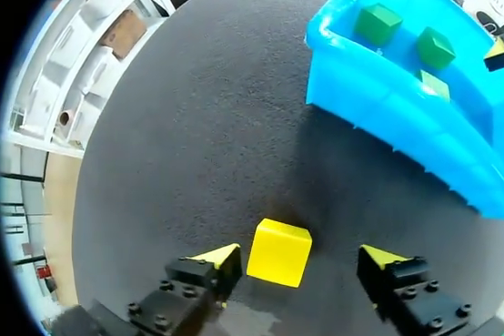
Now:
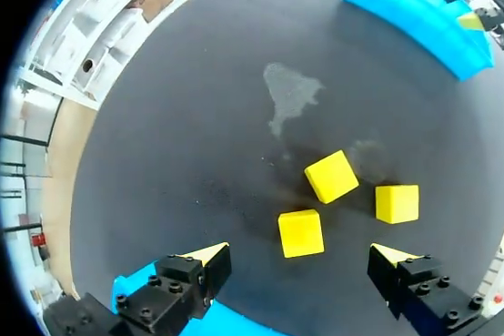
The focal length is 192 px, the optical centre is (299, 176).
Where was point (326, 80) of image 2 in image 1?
[280, 315]
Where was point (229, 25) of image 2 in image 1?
[141, 207]
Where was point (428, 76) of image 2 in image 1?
[437, 242]
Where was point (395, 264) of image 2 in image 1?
on the gripper
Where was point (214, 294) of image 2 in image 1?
on the gripper
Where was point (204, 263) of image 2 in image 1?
on the gripper
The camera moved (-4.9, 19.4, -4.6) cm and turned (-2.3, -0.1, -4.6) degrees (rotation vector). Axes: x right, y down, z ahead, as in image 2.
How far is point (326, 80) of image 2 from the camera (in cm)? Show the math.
Same point in image 1: (280, 315)
Lens distortion: too large to triangulate
Depth by eye: about 17.0 cm
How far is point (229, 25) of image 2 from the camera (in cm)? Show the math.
Same point in image 1: (141, 207)
Lens distortion: too large to triangulate
Depth by eye: about 16.7 cm
